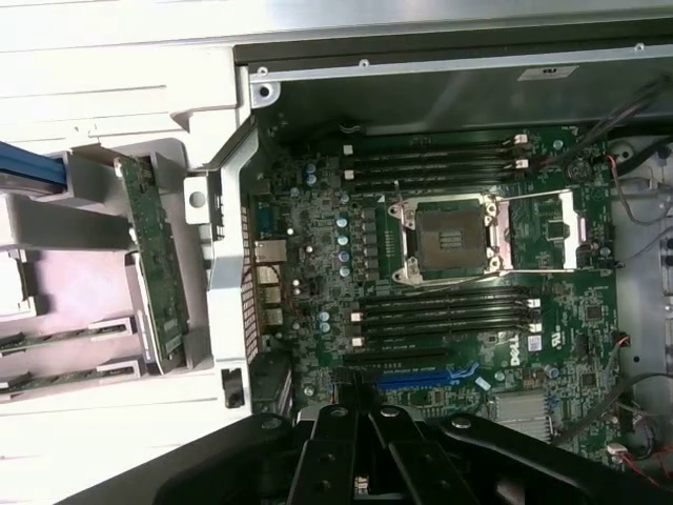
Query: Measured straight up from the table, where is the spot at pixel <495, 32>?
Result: roughly 16.3 cm
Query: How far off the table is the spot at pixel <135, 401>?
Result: roughly 0.0 cm
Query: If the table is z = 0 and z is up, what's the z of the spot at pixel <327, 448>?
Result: roughly 28.1 cm
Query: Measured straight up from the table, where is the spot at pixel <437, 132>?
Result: roughly 1.6 cm
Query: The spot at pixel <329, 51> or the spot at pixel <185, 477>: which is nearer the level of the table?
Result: the spot at pixel <329, 51>
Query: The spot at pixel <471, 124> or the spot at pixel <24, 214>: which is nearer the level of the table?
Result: the spot at pixel <471, 124>
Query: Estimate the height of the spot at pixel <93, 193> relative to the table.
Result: roughly 2.3 cm
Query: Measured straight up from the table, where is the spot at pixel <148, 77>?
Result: roughly 0.0 cm
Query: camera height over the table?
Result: roughly 36.8 cm
